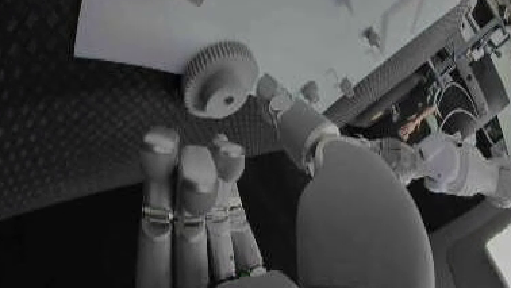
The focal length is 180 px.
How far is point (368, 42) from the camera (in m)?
0.200
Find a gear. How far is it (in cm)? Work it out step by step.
Location: (219, 76)
Endpoints: (187, 110), (250, 48)
Size in the image = √((250 - 187)² + (110 - 48)²) = 88 px
Physical size ≈ 5.9 cm
Depth = focal length · physical size / size in the image = 180 · 5.9 / 88 = 12.1 cm
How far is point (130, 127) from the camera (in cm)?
12.9
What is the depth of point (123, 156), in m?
0.149
